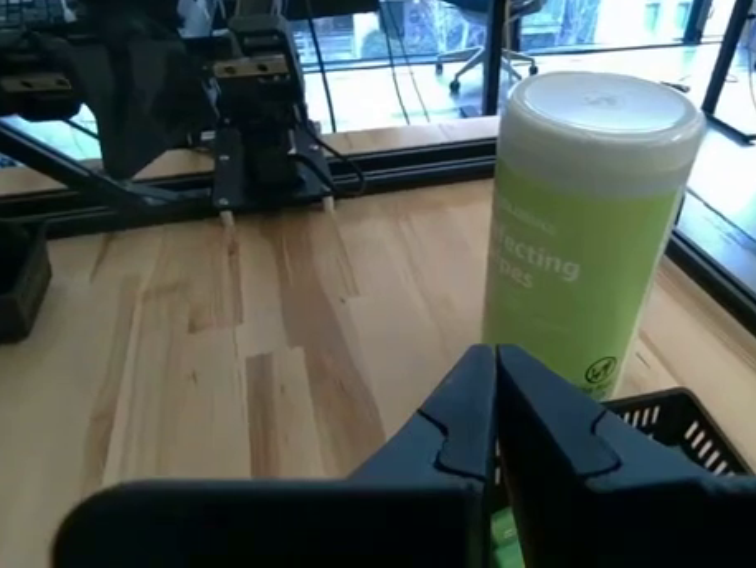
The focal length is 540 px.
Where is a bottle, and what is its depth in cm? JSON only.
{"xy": [601, 131], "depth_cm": 25.1}
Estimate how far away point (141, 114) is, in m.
0.295
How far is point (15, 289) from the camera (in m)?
0.392
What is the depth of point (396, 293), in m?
0.482
